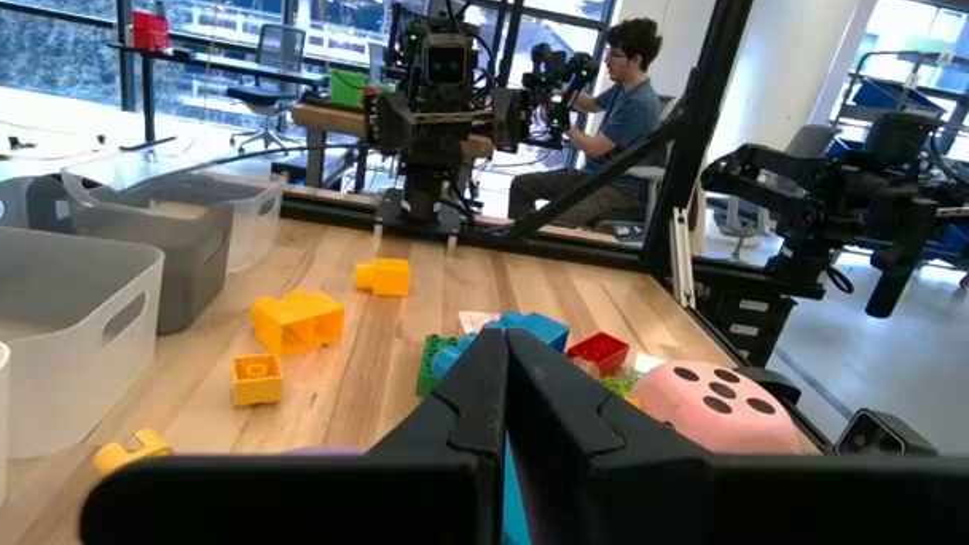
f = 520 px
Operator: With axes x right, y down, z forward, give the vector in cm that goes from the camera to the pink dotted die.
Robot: (15.1, 8.9, 31.1)
